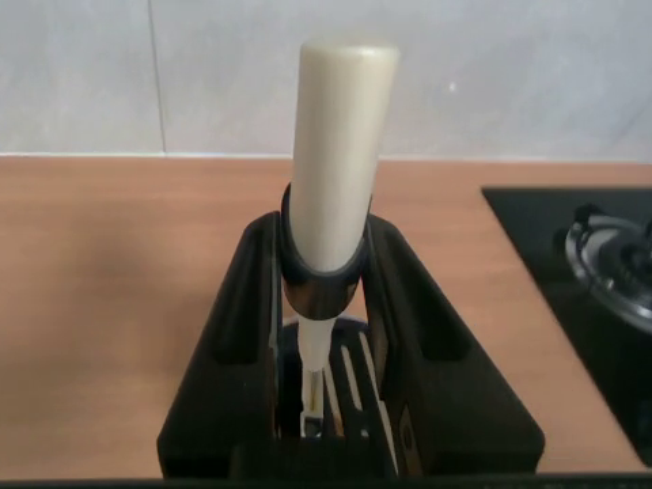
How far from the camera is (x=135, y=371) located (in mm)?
412

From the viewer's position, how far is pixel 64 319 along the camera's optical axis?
0.426 m

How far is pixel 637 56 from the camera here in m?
0.669

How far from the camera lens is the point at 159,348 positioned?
17.01 inches

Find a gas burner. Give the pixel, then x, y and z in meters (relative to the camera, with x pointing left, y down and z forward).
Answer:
(629, 272), at (-0.421, 0.039, 0.638)

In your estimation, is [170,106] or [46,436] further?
[170,106]

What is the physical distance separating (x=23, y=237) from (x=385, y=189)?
482 mm

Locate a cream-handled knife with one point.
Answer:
(340, 137)

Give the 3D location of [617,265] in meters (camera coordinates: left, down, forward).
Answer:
(-0.406, 0.030, 0.641)

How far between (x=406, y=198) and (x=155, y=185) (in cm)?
36.0

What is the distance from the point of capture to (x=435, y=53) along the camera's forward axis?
0.593m

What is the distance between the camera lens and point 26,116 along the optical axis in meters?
0.549

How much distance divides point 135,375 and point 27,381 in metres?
0.097

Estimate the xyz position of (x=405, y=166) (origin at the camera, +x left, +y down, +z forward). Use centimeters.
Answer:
(-12.5, -12.4, 71.3)

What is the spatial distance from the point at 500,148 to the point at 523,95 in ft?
0.346

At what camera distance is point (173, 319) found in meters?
0.454

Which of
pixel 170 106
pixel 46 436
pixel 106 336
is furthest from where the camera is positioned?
pixel 170 106

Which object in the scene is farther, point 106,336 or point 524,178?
point 524,178

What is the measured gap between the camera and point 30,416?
365 mm
